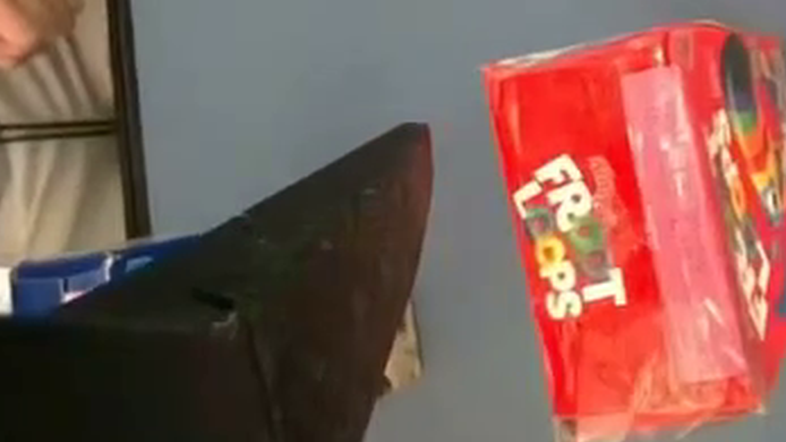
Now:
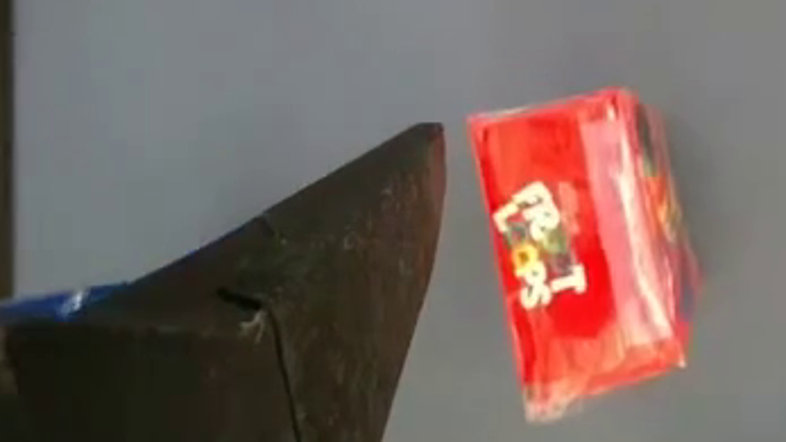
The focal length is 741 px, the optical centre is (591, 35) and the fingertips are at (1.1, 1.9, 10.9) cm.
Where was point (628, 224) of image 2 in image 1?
[681, 213]
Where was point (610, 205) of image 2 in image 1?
[657, 186]
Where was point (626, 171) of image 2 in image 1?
[682, 138]
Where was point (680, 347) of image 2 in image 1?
[759, 384]
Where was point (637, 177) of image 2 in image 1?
[703, 144]
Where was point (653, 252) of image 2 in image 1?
[722, 246]
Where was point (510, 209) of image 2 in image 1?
[532, 189]
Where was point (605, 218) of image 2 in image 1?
[651, 205]
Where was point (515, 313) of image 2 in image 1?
[541, 324]
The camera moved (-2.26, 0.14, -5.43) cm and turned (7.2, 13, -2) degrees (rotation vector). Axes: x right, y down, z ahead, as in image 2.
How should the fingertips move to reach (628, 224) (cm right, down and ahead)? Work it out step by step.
Same point in image 1: (681, 213)
Lens distortion: small
With the camera's turn undone = (681, 213) rotated by (-7.2, -13, 2) degrees = (504, 315)
Shift in x = 504 - 628 = -124 px
Pixels from centre = 504 - 591 = -87 px
Depth = (focal length * move right - pixels from centre * move ahead) / shift = (741 * (-2.26) - (-87) * (-5.43)) / (-124) = (-1674.66 - 472.41) / (-124) = -2147.07 / (-124) = 17.3 cm
Right of the camera = (x - centre x) * depth / focal length = (628 - 591) * 17.3 / 741 = 0.9 cm
Down from the camera = (y - centre y) * depth / focal length = (224 - 35) * 17.3 / 741 = 4.4 cm
Offset = (right, down, depth) - fingertips = (0.9, 4.4, 17.3) - (1.1, 1.9, 10.9) = (-0.2, 2.5, 6.4) cm
Between the fingers? no
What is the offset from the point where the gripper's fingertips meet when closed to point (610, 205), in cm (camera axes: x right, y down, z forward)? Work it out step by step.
Same point in image 1: (657, 186)
Lens distortion: small
With the camera's turn undone = (657, 186) rotated by (-7.2, -13, 2) degrees = (480, 287)
Shift in x = 480 - 610 = -130 px
Pixels from centre = 480 - 591 = -111 px
Depth = (focal length * move right - pixels from centre * move ahead) / shift = (741 * (-2.26) - (-111) * (-5.43)) / (-130) = (-1674.66 - 602.73) / (-130) = -2277.39 / (-130) = 17.5 cm
Right of the camera = (x - centre x) * depth / focal length = (610 - 591) * 17.5 / 741 = 0.4 cm
Down from the camera = (y - centre y) * depth / focal length = (205 - 35) * 17.5 / 741 = 4.0 cm
Offset = (right, down, depth) - fingertips = (0.4, 4.0, 17.5) - (1.1, 1.9, 10.9) = (-0.7, 2.1, 6.6) cm
Between the fingers? no
